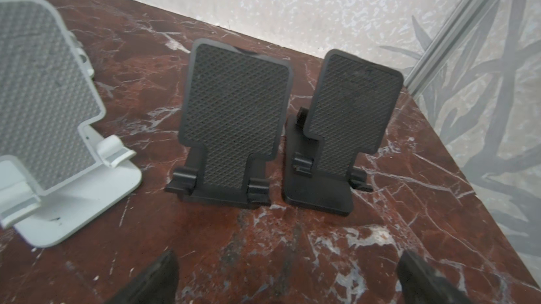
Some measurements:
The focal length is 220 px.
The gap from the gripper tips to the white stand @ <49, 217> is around 6 in.
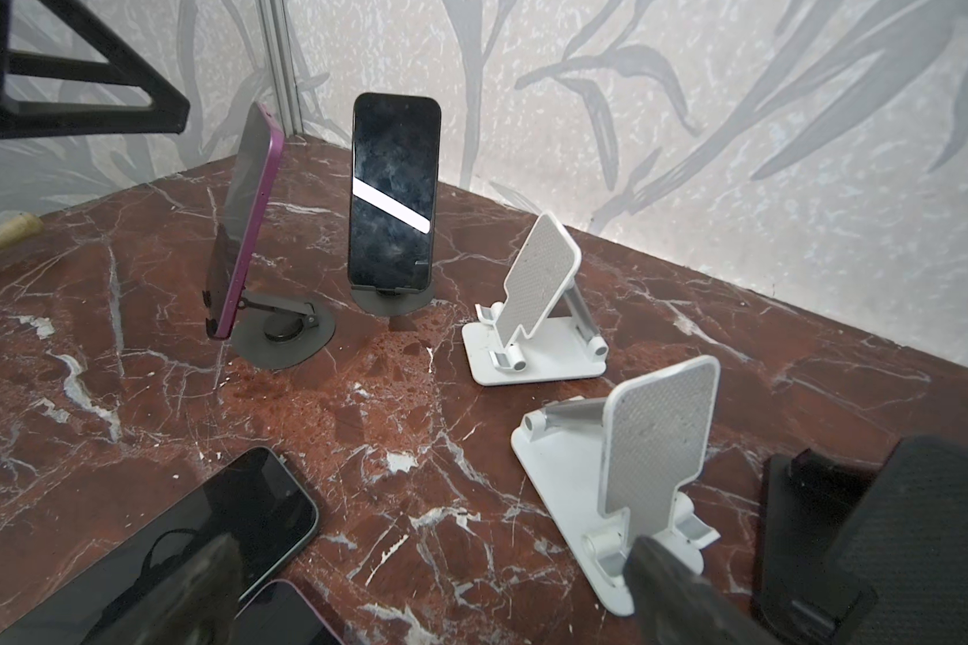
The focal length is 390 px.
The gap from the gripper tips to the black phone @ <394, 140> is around 12 in.
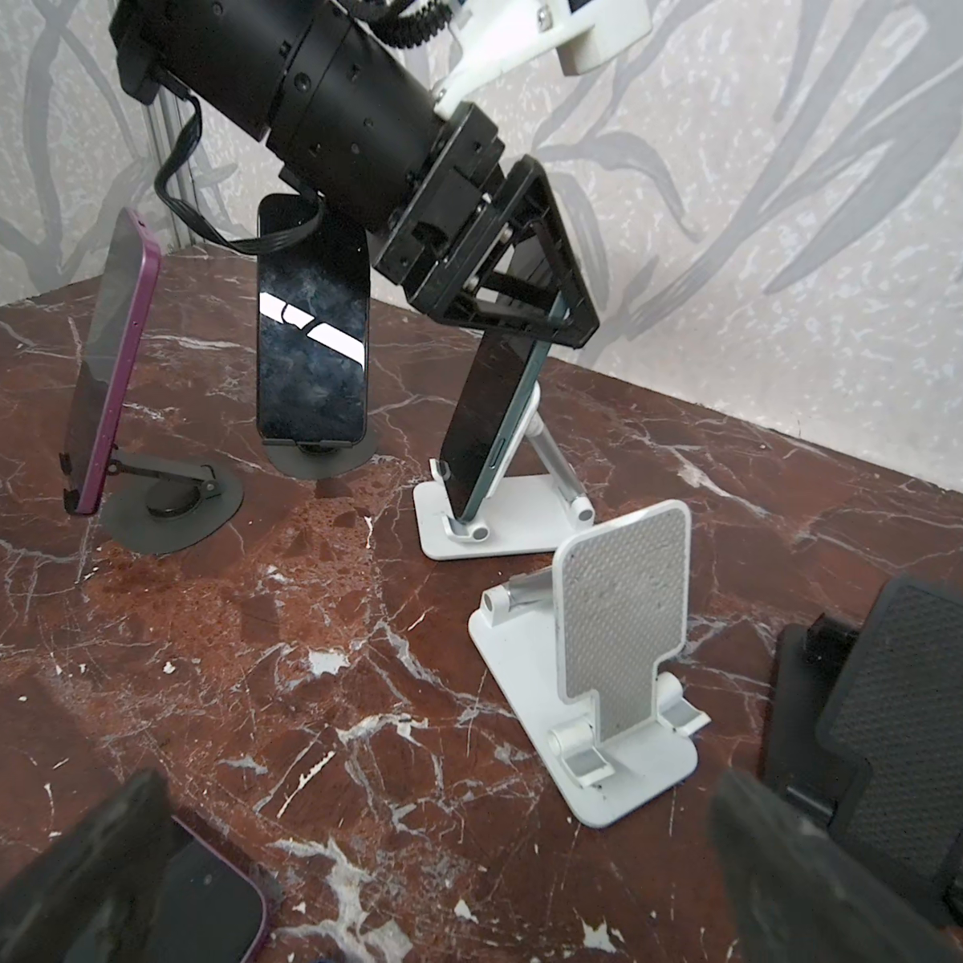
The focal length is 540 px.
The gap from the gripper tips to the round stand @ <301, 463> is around 13 in.
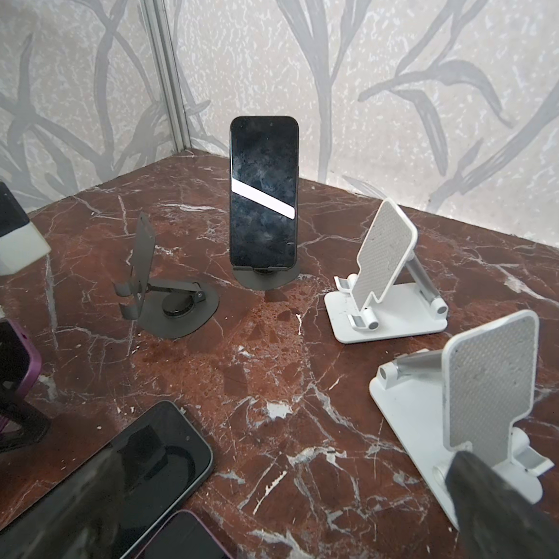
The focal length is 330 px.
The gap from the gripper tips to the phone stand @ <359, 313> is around 9 in.
